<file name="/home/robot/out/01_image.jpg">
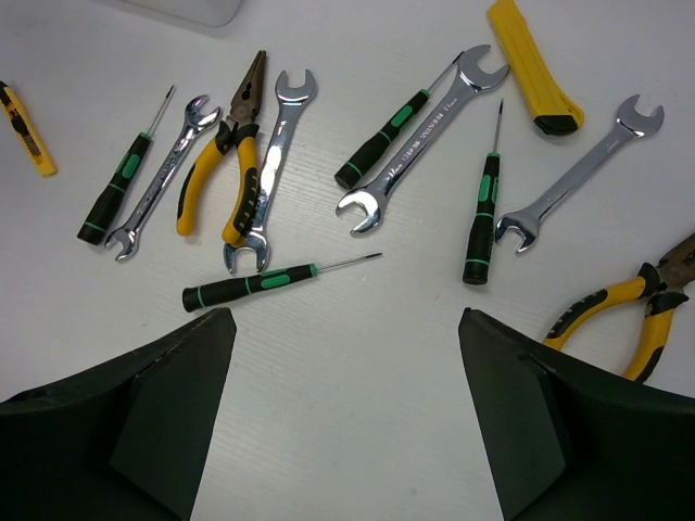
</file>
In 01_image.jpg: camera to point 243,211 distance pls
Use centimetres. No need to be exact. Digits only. 31
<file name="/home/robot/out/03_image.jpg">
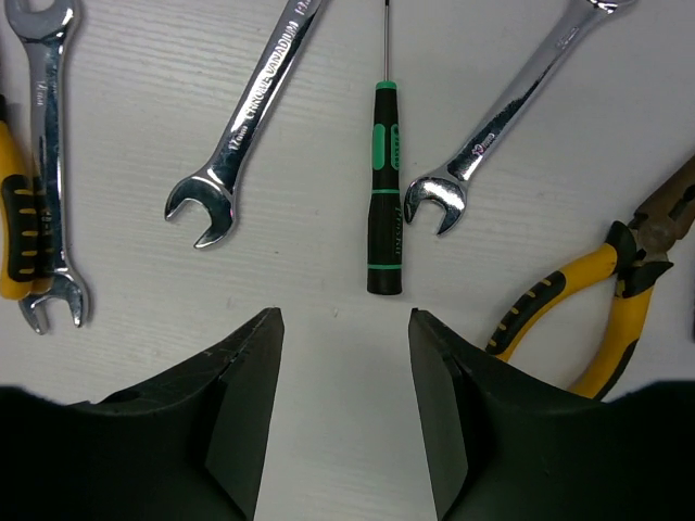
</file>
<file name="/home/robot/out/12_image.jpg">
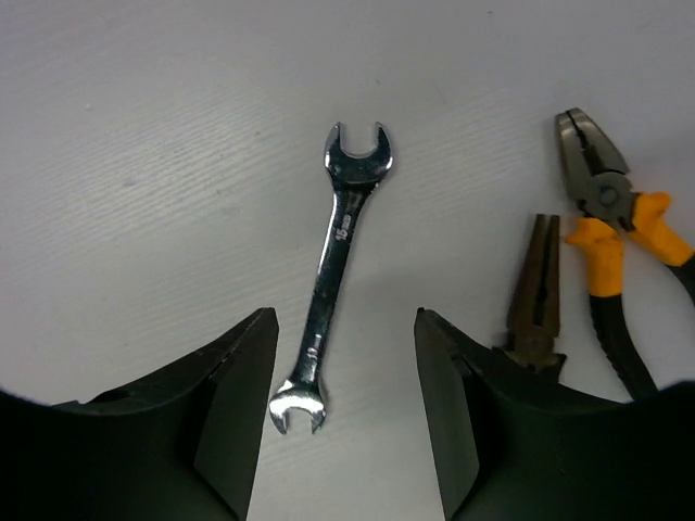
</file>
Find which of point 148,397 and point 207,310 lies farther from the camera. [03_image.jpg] point 207,310
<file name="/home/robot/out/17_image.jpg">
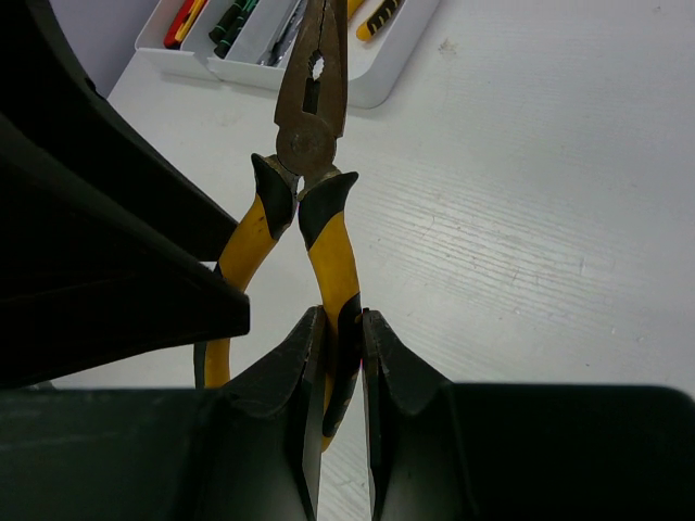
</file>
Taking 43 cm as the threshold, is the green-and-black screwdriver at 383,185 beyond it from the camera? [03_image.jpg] no
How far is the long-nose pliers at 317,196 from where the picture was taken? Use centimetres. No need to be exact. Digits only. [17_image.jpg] 13
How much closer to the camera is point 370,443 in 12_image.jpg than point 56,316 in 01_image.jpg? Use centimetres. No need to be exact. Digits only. 11
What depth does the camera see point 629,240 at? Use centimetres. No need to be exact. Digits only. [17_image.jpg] 24
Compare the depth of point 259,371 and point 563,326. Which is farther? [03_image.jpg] point 563,326
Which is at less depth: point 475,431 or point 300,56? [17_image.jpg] point 475,431
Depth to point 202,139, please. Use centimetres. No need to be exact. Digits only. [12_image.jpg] 20
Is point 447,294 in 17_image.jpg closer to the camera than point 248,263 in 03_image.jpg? no
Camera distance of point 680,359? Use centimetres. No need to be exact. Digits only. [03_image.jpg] 21
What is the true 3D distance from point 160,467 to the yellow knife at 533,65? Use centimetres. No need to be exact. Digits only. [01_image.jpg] 35
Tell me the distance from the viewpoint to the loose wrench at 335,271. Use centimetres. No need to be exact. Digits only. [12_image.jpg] 20
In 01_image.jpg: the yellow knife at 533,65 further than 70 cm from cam no
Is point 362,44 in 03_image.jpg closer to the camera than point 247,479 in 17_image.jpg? no
